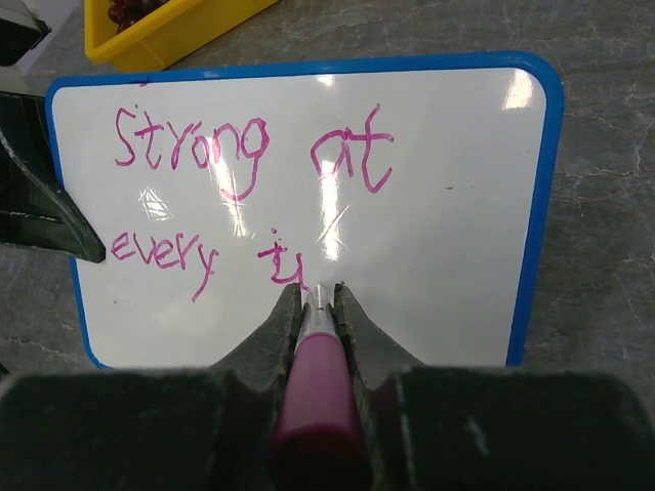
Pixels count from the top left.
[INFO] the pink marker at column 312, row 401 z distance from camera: 6.8 centimeters
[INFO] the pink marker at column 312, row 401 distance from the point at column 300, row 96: 15.8 centimeters
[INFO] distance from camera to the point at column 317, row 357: 8.6 centimeters
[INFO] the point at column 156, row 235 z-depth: 25.0 centimeters
